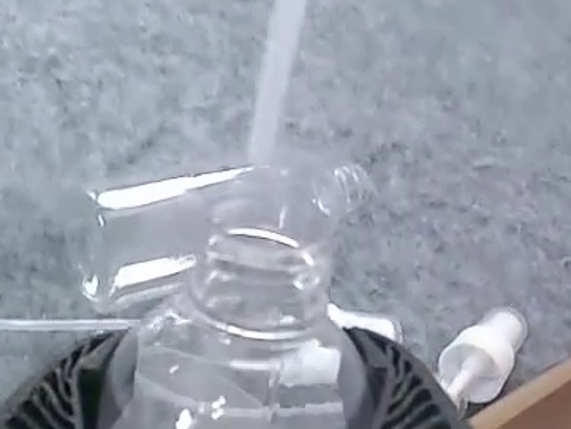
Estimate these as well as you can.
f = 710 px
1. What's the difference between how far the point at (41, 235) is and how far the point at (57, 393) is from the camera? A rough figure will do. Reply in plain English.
The point at (41, 235) sits deeper in the scene than the point at (57, 393), by 13 cm.
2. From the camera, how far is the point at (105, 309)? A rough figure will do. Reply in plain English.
In this image, the depth of the point at (105, 309) is roughly 23 cm.
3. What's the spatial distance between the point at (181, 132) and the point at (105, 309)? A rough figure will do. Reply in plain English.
Going straight from the point at (181, 132) to the point at (105, 309) covers 8 cm.
